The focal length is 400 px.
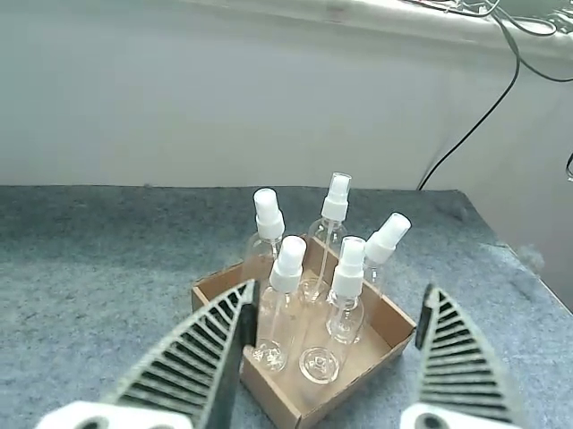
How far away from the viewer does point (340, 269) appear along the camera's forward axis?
30.2 centimetres

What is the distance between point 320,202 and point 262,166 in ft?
0.317

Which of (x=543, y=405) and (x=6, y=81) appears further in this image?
(x=6, y=81)

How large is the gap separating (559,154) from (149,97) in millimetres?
639

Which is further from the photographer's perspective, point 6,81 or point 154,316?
point 6,81

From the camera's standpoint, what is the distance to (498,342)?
1.413 feet

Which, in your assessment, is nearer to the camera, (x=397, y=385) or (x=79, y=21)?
(x=397, y=385)

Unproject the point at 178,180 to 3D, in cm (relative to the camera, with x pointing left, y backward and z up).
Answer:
(16.0, -55.0, 4.6)

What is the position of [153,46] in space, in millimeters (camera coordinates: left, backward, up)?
(153, -435, 182)

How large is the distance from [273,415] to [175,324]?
0.127 m

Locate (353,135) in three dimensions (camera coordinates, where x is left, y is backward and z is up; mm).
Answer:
(-79, -562, 111)

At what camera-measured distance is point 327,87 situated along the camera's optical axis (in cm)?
50.7

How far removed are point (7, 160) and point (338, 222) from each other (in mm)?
406

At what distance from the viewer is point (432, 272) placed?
1.641 ft

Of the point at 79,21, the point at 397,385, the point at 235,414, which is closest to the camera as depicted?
the point at 235,414

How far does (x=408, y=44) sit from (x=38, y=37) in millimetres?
407

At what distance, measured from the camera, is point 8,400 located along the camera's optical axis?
30.3cm

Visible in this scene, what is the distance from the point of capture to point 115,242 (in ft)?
1.472

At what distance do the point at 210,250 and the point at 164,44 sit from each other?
0.758ft

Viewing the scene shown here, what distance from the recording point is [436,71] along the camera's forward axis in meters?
0.526

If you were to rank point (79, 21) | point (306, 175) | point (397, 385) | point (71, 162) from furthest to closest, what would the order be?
point (306, 175) > point (71, 162) > point (79, 21) > point (397, 385)

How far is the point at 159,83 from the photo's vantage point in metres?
0.462

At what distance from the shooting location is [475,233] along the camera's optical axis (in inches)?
22.89
